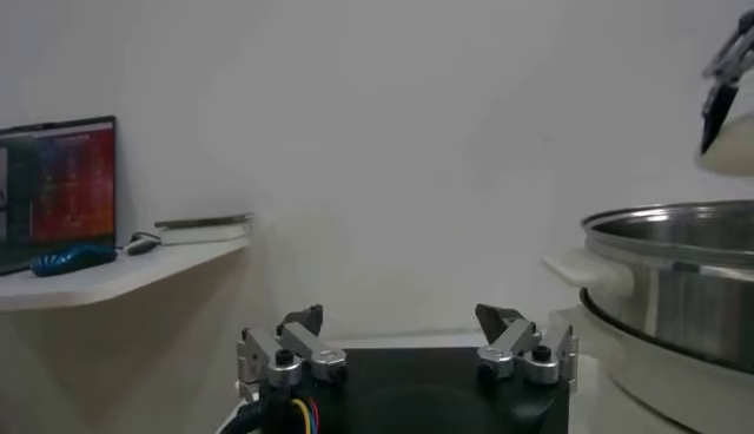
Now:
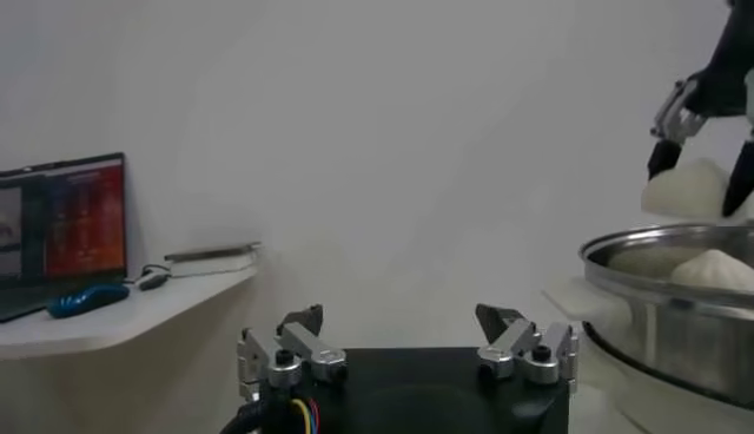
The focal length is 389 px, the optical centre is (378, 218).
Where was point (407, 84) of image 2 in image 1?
[409, 55]
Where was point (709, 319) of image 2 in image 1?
[716, 282]
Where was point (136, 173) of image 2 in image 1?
[128, 138]
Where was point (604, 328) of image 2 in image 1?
[605, 296]
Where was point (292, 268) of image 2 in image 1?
[286, 240]
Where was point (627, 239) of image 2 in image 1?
[630, 217]
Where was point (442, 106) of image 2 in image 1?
[445, 80]
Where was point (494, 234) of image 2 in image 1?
[491, 212]
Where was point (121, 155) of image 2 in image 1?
[113, 118]
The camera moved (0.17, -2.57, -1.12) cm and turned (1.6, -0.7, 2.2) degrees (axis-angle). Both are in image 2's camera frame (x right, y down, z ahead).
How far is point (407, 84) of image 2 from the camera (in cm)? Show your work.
In image 1: (409, 55)
Lens distortion: small
With the camera's turn undone = (409, 55) rotated by (-1.6, 0.7, -2.2) degrees = (407, 66)
Shift in y = 66 - 84 = -18 px
Pixels from centre = 66 - 218 = -152 px
Depth = (focal length × move down - pixels from centre × move ahead) / shift = (389 × (-2.57) - (-152) × (-1.12)) / (-18) = (-999.73 - 170.24) / (-18) = -1169.97 / (-18) = 65.0 cm
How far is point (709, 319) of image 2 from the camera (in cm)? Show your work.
In image 1: (716, 282)
Lens distortion: small
With the camera's turn undone = (716, 282) rotated by (-1.6, 0.7, -2.2) degrees = (728, 281)
Shift in y = 281 - 319 = -38 px
Pixels from centre = 281 - 218 = 63 px
Depth = (focal length × move down - pixels from centre × move ahead) / shift = (389 × (-2.57) - 63 × (-1.12)) / (-38) = (-999.73 - (-70.56)) / (-38) = -929.17 / (-38) = 24.5 cm
